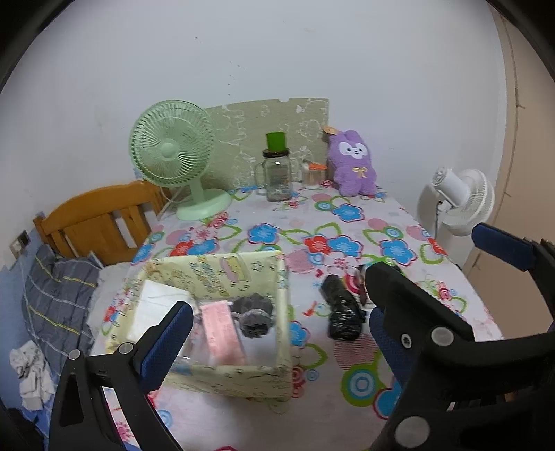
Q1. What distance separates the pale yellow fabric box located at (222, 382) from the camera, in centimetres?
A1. I'd estimate 15.8 centimetres.

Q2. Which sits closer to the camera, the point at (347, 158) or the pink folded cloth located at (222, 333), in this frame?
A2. The pink folded cloth located at (222, 333) is closest.

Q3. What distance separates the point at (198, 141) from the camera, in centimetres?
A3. 40.4 centimetres.

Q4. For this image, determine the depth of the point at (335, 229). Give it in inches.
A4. The point at (335, 229) sits about 18.2 inches away.

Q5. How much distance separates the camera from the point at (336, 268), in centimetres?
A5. It's 36.5 centimetres away.

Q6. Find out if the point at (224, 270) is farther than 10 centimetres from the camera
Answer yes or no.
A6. yes

